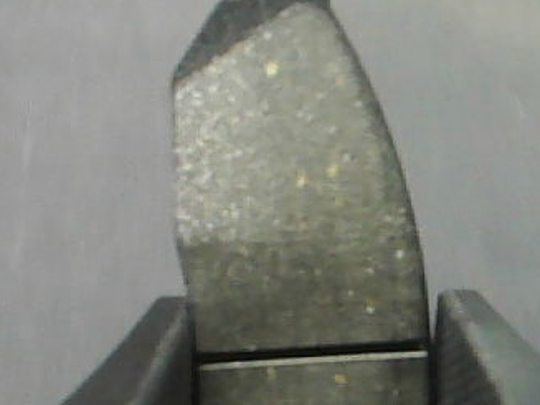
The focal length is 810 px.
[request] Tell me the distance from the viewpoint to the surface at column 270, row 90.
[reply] 123 millimetres
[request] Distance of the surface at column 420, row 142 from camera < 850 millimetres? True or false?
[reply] true
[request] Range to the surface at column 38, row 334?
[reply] 324 millimetres
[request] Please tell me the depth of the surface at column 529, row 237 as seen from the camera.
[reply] 347 millimetres
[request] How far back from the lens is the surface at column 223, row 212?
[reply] 120 millimetres
